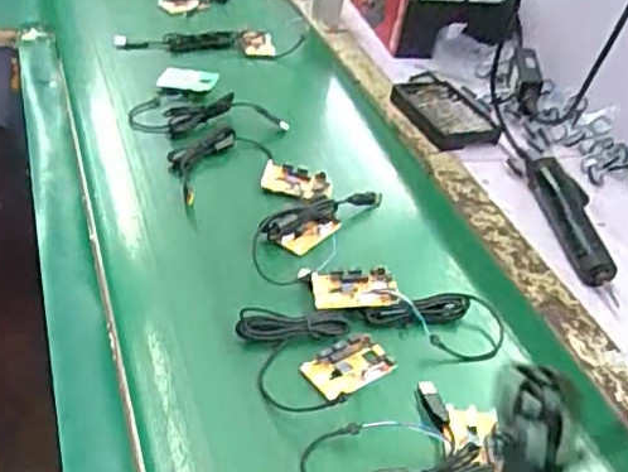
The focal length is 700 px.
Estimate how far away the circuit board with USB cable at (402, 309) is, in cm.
65.3
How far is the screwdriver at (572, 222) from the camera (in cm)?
79.1
